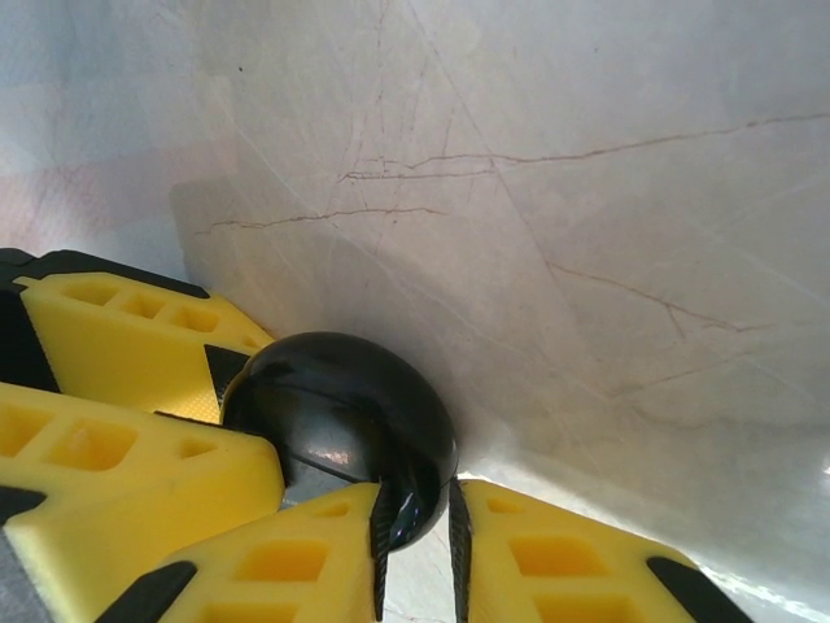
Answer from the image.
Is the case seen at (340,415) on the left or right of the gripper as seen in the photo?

Left.

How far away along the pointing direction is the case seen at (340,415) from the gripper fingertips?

0.6cm.

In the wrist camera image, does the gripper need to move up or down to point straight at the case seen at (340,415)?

Up.

